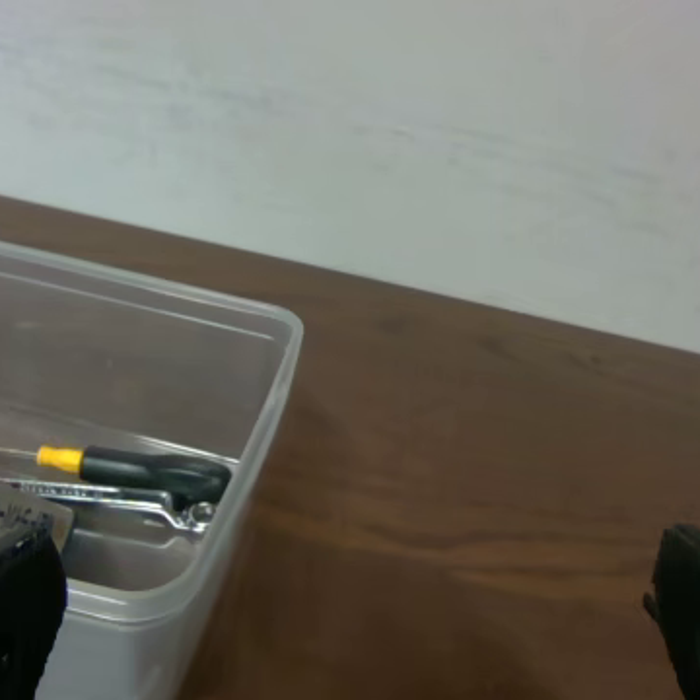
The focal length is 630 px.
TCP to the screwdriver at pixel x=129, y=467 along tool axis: 195 millimetres
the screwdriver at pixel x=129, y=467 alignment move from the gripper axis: left 112 millimetres; down 119 millimetres
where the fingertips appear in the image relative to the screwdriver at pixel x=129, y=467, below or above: below
